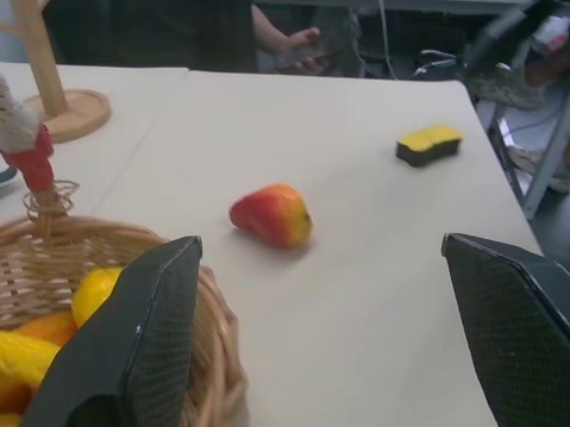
1. From the camera's point of view, is point x=80, y=133 or point x=12, y=300 farther away?
point x=80, y=133
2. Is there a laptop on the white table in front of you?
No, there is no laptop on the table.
3. Give the depth of point x=56, y=211 relative to the camera. (Unit: millimetres)
about 272 mm
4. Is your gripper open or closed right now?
Open
5. Need depth of the yellow-and-black sponge @ x=428, y=144 from the camera. (Unit: millimetres)
about 523 mm
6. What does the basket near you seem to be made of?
Woven wicker
